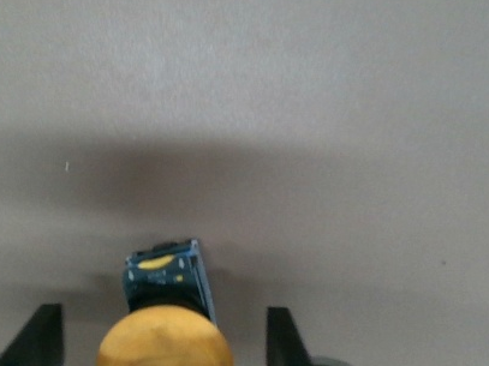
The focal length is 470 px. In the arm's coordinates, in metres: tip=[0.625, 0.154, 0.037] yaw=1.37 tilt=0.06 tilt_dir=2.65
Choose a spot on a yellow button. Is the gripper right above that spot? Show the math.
Yellow button: pixel (165, 360)
Going straight down, the gripper lands at: (168, 328)
Offset right in the picture ≈ 0.001 m
Offset up in the picture ≈ 0.006 m (as if seen from straight overhead; perspective puts the point's pixel below the landing spot)
Picture right, in the arm's axes = (cos(yaw), sin(yaw)) = (cos(1.37), sin(1.37)) = (0.199, 0.980)
Picture up, in the arm's axes = (-sin(yaw), cos(yaw)) = (-0.980, 0.199)
Move = offset right · picture right + offset up · picture up = 0.001 · (0.199, 0.980) + 0.006 · (-0.980, 0.199) = (-0.006, 0.002) m
Goal = tip + move = (0.625, 0.154) + (-0.006, 0.002) = (0.619, 0.156) m
Length of the move = √((-0.006)² + 0.002²) = 0.006 m
Lined up (within 0.02 m)? 0.006 < 0.02, so yes
